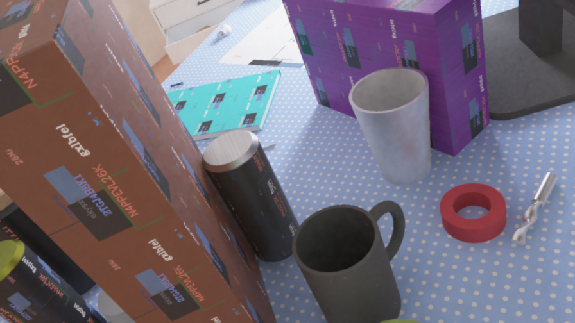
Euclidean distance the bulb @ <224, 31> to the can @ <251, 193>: 24.2 in
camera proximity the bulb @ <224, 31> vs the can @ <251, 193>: the can
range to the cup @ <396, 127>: 16.7 in
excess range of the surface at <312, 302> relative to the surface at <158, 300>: 5.5 in
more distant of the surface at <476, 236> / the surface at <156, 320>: the surface at <476, 236>
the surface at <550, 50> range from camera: 21.4 in
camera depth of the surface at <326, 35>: 20.8 in
